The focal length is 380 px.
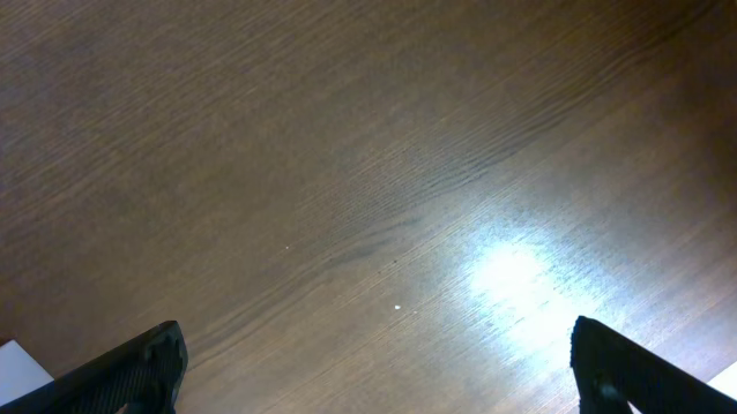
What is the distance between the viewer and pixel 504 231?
0.36 m

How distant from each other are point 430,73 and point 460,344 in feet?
0.85

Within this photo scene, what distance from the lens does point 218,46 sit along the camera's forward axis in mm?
286

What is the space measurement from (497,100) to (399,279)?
185 millimetres

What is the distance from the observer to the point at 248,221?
312 millimetres

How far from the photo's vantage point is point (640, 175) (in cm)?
37.9

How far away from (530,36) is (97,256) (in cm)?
41.0

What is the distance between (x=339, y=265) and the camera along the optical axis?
13.14 inches

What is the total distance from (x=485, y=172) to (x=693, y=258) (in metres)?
0.27

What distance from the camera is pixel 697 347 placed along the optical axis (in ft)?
1.42

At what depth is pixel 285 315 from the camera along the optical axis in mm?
332

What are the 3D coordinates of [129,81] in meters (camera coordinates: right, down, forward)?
(-0.180, -0.095, 0.278)

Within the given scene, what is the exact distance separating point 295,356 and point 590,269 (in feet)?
1.01

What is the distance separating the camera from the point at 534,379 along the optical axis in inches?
15.59

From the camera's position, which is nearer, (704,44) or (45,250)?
(45,250)

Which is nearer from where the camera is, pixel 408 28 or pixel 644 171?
pixel 408 28

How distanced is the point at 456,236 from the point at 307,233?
0.14m

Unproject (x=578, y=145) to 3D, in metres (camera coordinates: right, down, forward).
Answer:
(0.201, -0.059, 0.359)

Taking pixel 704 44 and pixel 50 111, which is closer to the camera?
pixel 50 111

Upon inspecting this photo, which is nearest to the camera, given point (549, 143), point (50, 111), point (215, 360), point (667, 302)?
point (50, 111)

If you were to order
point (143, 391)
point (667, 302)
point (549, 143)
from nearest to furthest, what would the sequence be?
point (143, 391)
point (549, 143)
point (667, 302)

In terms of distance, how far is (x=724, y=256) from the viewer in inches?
16.42

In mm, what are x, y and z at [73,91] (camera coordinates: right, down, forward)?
(-218, -85, 272)
